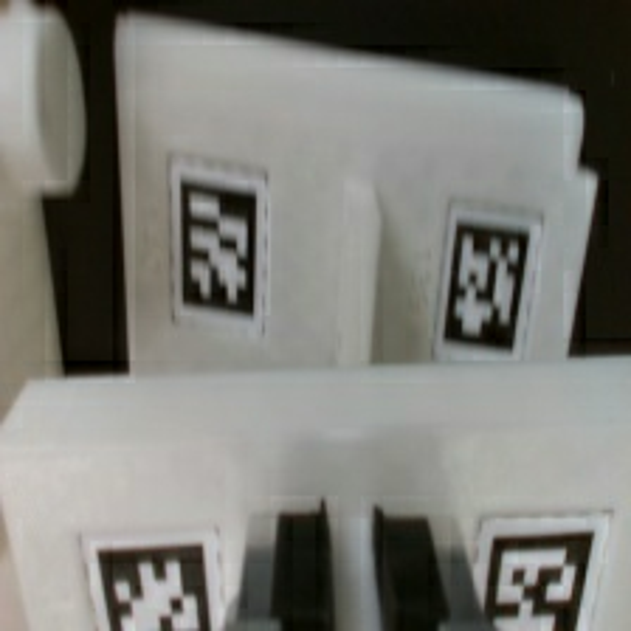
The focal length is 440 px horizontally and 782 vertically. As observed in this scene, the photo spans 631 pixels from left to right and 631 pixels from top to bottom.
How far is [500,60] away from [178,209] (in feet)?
0.308

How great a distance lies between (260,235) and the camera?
0.426 ft

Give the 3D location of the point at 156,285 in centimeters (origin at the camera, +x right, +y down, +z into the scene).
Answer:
(-4.9, -0.4, 13.4)

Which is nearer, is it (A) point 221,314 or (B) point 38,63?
(B) point 38,63

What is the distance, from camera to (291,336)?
0.446 ft

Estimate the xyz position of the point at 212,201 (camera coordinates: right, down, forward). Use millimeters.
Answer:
(-31, -18, 128)

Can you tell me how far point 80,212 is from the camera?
5.20 inches

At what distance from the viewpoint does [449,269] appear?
0.132m

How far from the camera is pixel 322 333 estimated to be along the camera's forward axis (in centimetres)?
13.6

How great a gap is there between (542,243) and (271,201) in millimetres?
79

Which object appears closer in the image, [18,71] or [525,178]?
[18,71]

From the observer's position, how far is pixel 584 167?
0.130m

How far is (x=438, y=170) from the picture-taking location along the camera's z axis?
0.413 feet

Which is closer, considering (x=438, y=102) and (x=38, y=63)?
(x=38, y=63)

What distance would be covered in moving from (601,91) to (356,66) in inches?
2.77

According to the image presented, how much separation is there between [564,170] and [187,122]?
0.106 metres

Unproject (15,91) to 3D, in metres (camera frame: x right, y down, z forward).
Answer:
(-0.060, -0.024, 0.088)

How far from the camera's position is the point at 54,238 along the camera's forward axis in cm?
13.4

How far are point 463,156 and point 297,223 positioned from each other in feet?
0.158

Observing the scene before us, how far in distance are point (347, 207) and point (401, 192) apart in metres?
0.015

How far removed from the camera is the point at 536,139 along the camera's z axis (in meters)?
0.125
